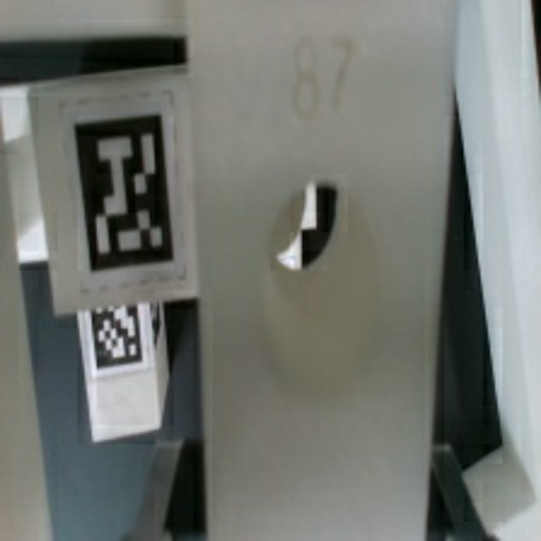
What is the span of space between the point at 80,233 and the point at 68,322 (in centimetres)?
12.4

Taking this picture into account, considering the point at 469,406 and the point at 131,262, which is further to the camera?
the point at 469,406

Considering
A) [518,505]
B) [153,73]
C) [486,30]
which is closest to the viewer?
[153,73]

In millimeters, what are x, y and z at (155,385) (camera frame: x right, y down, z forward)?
(-54, 31, 175)

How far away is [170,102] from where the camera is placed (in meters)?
0.088

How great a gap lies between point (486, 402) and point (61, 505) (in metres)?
0.244

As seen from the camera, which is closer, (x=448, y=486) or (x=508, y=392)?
(x=448, y=486)

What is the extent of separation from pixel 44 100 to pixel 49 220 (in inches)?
0.62

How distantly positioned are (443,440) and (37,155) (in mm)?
216

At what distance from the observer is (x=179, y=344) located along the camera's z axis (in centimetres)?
20.4

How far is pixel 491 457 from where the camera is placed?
0.726 feet

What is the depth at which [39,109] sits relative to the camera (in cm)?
8.7

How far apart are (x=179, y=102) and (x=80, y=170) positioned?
0.025 m

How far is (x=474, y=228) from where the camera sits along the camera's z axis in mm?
203

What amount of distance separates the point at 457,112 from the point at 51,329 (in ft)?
0.711

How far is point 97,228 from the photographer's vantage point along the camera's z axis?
0.302ft

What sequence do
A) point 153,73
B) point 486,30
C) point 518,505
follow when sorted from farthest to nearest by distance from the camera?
1. point 518,505
2. point 486,30
3. point 153,73

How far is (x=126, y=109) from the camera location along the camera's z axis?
0.287 ft

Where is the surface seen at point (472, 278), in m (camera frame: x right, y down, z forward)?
(0.107, 0.004, 0.207)

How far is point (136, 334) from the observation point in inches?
6.70

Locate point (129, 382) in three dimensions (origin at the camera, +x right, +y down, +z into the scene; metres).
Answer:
(-0.066, 0.030, 0.174)

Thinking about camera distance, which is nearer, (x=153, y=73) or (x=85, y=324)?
(x=153, y=73)

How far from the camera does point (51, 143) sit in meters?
0.089
